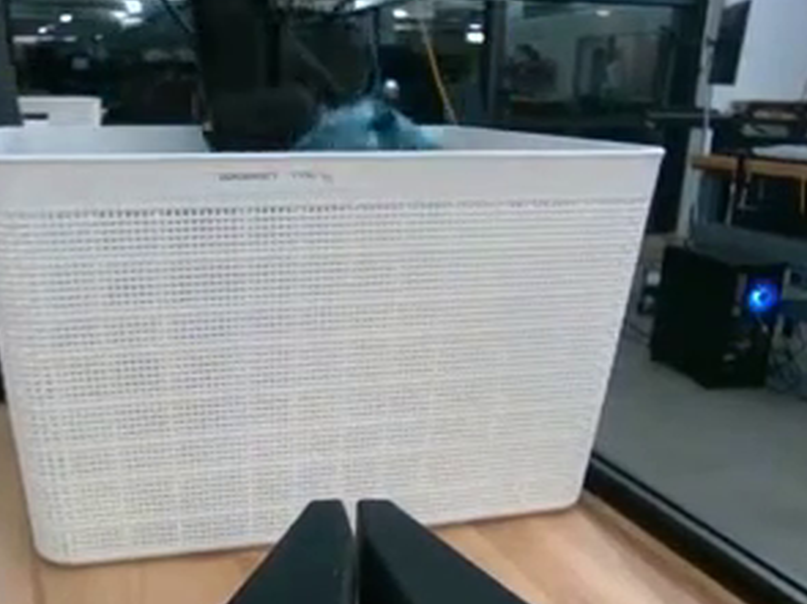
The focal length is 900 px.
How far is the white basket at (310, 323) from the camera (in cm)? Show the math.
Real size ≈ 33.3 cm
Opposite edges: (1, 345), (614, 345)
Size in pixels = 614 − 1 = 613 px
Depth = focal length × real size ÷ size in pixels = 900 × 33.3 ÷ 613 = 48.9 cm
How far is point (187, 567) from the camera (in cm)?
48.9
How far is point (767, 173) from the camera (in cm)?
330.3
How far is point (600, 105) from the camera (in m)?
4.820
